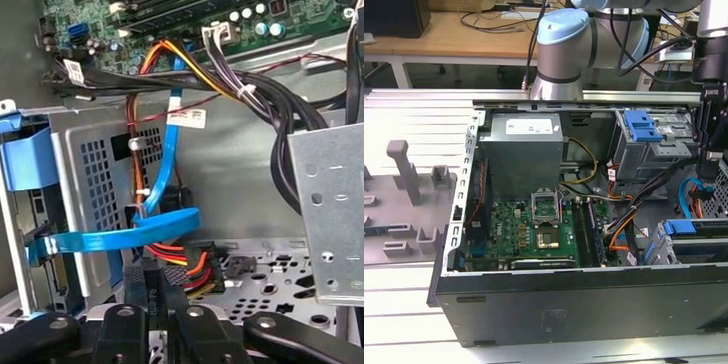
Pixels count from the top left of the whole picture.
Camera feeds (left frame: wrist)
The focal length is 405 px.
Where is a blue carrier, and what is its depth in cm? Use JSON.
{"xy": [26, 159], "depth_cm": 20.8}
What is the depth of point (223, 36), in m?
0.270
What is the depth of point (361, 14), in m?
0.142
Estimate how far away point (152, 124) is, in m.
0.301
